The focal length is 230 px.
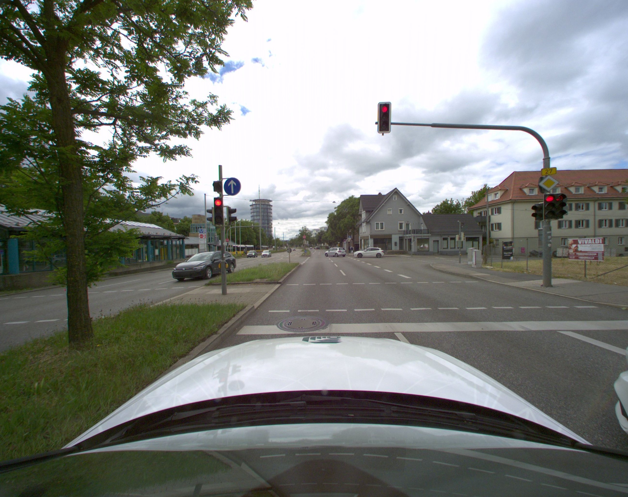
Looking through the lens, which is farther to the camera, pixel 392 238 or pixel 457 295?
pixel 392 238

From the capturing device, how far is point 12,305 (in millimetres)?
4417

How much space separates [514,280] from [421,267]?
24.8 ft

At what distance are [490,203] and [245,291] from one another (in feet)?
164

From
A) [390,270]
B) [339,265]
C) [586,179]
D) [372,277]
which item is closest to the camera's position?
[372,277]

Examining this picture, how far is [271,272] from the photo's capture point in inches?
454

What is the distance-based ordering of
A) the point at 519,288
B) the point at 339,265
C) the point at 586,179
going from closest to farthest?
the point at 519,288 → the point at 339,265 → the point at 586,179

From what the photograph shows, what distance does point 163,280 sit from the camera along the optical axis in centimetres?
1344

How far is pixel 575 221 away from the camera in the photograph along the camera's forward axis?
1554 inches

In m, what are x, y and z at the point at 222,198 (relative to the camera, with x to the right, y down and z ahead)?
(-3.20, -1.61, 7.84)

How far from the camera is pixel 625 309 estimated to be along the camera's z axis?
217 inches

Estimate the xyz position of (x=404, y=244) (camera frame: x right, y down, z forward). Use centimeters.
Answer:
(1609, -56, 4390)

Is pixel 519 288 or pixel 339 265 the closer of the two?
pixel 519 288

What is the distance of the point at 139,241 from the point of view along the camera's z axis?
365 cm

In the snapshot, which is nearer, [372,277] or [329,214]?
[372,277]

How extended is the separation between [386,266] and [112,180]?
17.4m

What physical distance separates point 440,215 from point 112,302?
45.7 meters

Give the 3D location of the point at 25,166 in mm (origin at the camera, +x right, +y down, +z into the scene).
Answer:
(-3410, -928, 2732)

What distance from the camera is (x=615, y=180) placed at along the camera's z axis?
41935 millimetres

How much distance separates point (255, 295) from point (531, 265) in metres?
15.9

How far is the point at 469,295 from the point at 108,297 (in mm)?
12201

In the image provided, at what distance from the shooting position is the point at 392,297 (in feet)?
23.4

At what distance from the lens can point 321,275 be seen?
12.9m
